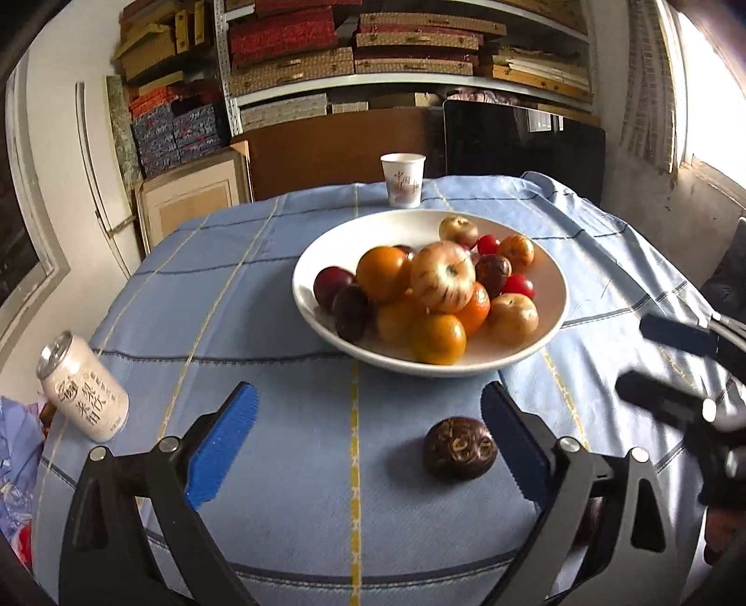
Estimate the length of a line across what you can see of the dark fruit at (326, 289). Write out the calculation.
Actual size ≈ 3.3 cm
Edges: (317, 301), (342, 268)
Apparent size = √((342 − 317)² + (301 − 268)²) = 41 px
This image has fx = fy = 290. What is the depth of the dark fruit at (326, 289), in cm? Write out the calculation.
Depth = focal length × actual size ÷ apparent size = 290 × 3.3 ÷ 41 = 23.3 cm
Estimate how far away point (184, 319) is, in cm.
27.4
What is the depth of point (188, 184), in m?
1.039
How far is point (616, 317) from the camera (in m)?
0.222
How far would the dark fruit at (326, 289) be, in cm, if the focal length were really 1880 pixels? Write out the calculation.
Depth = focal length × actual size ÷ apparent size = 1880 × 3.3 ÷ 41 = 151.3 cm
